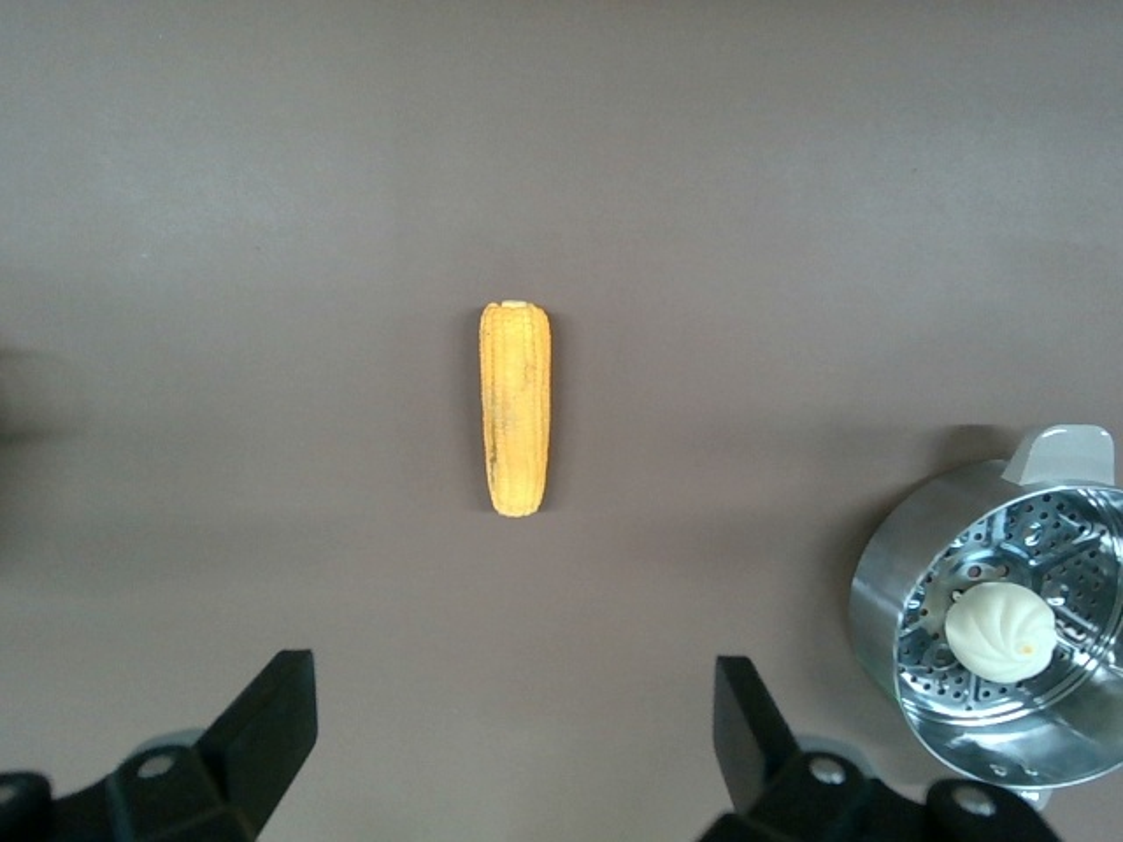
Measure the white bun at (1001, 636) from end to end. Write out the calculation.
Real size ≈ 8.0 cm
Opposite edges: (1001, 583), (1001, 683)
Size in pixels = 683 − 583 = 100 px
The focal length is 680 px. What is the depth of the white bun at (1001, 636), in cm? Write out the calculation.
Depth = focal length × real size ÷ size in pixels = 680 × 8.0 ÷ 100 = 54.4 cm
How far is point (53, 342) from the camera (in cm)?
49.8
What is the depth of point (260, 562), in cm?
53.7
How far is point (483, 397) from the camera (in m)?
0.48
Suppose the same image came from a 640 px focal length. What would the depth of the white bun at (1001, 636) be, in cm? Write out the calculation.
Depth = focal length × real size ÷ size in pixels = 640 × 8.0 ÷ 100 = 51.2 cm
